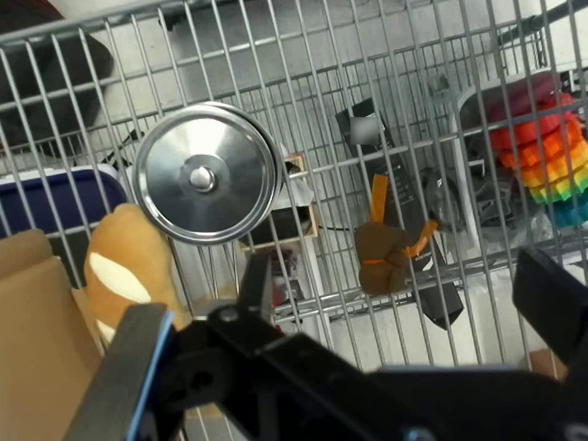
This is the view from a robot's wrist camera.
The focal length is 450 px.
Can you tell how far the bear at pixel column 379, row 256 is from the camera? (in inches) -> The bear at pixel column 379, row 256 sits about 15.0 in away.
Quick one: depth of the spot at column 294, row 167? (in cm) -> Close to 73.1 cm.
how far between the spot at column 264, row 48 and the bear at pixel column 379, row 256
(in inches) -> Around 30.8 in.
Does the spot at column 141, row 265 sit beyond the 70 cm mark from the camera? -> no
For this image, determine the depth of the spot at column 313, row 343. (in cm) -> It's about 9.7 cm away.
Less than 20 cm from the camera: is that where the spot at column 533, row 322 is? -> yes
